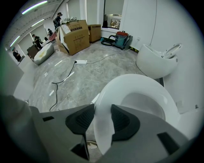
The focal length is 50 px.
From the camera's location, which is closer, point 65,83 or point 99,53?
point 65,83

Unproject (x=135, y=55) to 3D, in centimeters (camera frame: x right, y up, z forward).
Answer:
(91.6, 67.8, 106.3)

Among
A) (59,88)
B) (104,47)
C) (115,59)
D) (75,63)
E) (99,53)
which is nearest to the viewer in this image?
(59,88)

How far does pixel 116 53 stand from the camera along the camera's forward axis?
99.5cm

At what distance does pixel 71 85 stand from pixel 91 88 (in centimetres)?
29.1

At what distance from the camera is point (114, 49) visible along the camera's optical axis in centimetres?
110.9

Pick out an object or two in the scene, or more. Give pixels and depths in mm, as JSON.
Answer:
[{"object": "vacuum", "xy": [120, 39], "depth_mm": 955}]

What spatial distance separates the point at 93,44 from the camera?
1.246m

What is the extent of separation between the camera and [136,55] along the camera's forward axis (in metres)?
1.058

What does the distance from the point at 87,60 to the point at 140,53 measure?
0.938 metres

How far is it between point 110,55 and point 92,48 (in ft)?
1.660

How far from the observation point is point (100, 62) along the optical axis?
80.4cm

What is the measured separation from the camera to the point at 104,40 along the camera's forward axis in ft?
4.161

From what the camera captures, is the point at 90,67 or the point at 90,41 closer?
the point at 90,67

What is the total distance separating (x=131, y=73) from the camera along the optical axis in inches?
28.46

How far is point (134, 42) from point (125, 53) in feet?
1.748

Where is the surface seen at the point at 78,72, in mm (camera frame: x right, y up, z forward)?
(-352, 121, 676)

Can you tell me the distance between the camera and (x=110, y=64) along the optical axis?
0.799 meters
